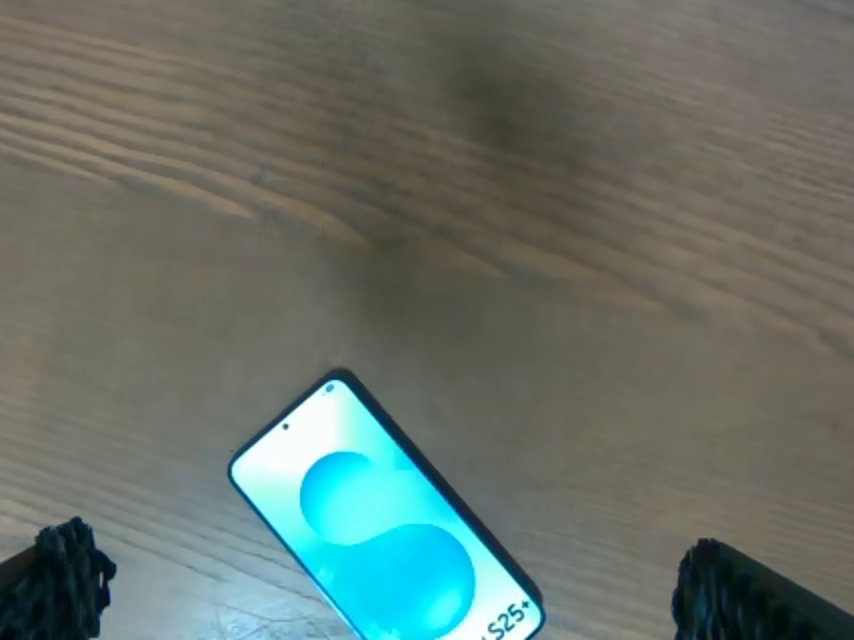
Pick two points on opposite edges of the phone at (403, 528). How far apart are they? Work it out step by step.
Actual span: about 7.8 cm
Endpoints: (325, 595), (450, 489)
Apparent span = sqrt((450 - 325)^2 + (595 - 489)^2) = 164 px
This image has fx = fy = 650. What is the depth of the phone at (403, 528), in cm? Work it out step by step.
Depth = focal length * actual span / apparent span = 650 * 7.8 / 164 = 30.9 cm
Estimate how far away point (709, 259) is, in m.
0.34
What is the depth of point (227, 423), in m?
0.33
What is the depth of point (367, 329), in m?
0.33
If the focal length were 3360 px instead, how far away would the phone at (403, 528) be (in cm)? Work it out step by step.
Depth = focal length * actual span / apparent span = 3360 * 7.8 / 164 = 159.8 cm
